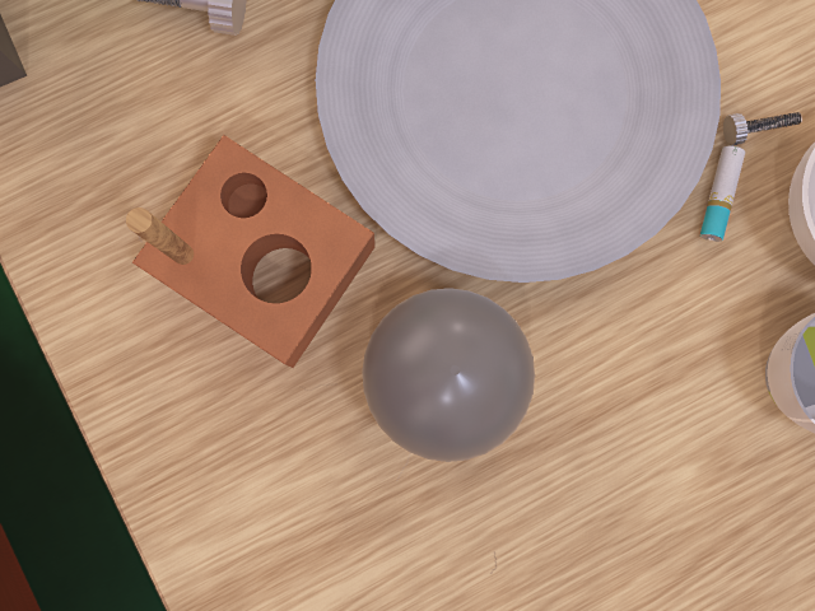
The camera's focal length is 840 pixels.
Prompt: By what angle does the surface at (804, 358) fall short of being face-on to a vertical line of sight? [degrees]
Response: 0 degrees

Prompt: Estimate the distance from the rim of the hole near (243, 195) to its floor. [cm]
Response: 2 centimetres

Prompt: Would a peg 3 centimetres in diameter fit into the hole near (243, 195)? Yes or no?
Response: no

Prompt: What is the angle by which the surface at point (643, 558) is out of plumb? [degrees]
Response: 90 degrees

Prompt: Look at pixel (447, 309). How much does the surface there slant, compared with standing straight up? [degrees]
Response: 47 degrees

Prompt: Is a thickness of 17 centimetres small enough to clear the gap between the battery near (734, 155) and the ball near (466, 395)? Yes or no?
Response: no

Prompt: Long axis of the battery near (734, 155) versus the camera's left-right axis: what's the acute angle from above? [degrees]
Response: 73 degrees

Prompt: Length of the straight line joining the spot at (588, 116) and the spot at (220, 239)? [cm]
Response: 18 centimetres

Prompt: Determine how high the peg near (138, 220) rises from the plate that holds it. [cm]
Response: 6 centimetres

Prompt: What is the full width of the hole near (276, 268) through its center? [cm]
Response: 3 centimetres

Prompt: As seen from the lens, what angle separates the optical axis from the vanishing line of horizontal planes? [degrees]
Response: 83 degrees

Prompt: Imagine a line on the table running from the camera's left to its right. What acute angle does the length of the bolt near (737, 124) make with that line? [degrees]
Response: 11 degrees

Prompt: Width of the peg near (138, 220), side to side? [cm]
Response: 1 centimetre

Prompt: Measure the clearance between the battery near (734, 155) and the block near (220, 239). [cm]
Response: 15 centimetres

